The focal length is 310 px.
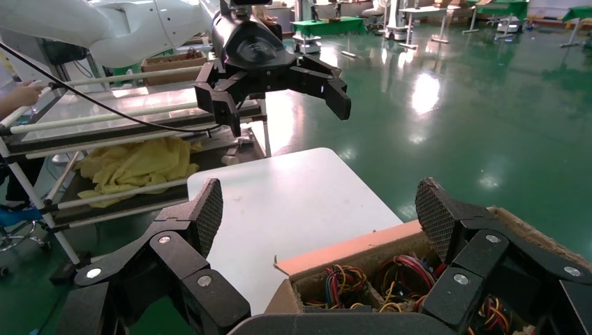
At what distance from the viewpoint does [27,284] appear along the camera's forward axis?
1614 mm

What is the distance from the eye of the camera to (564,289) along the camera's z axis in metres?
0.08

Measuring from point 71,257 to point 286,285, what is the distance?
1.62 m

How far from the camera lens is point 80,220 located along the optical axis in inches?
53.30

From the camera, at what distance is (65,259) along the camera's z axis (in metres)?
1.71

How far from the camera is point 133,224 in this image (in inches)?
78.11

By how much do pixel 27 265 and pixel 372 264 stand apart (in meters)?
2.11

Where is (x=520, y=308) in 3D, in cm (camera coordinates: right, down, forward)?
(6.9, 4.3, 9.3)

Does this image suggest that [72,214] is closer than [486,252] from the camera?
No

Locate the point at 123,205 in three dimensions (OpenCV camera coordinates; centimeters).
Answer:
(-82.2, 16.4, 142.9)

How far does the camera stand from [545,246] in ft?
1.47

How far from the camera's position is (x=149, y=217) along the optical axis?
2.04m

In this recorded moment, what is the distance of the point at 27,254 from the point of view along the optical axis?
5.857 feet

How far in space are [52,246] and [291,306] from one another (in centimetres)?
210.0

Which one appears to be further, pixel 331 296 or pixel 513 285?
pixel 331 296

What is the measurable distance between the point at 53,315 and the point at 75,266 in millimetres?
254

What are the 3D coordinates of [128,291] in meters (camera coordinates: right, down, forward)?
(-0.050, 0.035, 0.089)

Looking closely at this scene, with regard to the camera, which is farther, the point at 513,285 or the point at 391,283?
the point at 391,283

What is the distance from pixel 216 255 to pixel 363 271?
41.0 centimetres

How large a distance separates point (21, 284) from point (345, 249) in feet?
6.54

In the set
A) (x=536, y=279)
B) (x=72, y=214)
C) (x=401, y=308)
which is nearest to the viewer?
(x=536, y=279)

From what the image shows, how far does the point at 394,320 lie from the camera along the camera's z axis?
6.4 cm

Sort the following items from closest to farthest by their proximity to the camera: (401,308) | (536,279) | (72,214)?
(536,279) → (401,308) → (72,214)
